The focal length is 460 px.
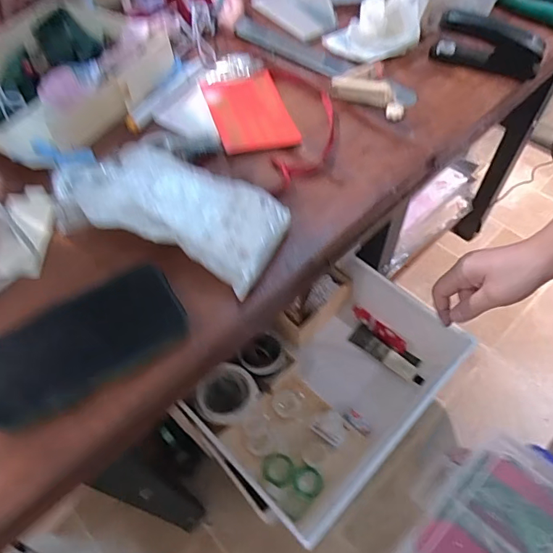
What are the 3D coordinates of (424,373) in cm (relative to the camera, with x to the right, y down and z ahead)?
(28.2, 18.4, 86.7)

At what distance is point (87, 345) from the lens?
1.121 feet

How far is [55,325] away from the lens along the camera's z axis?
1.153 feet

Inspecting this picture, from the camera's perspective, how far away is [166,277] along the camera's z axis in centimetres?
38.4

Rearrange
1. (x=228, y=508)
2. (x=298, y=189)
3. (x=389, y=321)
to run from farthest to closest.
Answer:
(x=228, y=508), (x=389, y=321), (x=298, y=189)

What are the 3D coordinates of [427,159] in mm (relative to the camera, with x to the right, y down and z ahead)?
(151, -117, 458)

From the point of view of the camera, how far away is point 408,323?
86.6 centimetres

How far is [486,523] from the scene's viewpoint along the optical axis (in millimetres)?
339

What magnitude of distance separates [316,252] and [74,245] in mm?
215

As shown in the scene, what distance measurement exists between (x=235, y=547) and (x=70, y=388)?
0.84 m

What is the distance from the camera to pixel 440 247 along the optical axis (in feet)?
4.55

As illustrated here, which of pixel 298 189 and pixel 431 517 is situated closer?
pixel 431 517

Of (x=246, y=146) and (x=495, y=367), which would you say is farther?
(x=495, y=367)

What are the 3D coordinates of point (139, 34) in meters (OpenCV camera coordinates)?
(-0.156, -0.276, 0.521)

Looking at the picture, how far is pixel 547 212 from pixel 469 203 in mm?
303

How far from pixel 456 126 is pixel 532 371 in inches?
37.16

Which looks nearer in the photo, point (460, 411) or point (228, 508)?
point (228, 508)

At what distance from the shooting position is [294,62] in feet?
1.81

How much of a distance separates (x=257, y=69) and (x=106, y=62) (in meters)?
0.17

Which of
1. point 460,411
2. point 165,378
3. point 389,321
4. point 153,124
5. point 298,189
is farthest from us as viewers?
point 460,411

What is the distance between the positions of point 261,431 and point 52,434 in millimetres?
521

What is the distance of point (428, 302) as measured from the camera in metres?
1.36

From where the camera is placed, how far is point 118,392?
332 millimetres
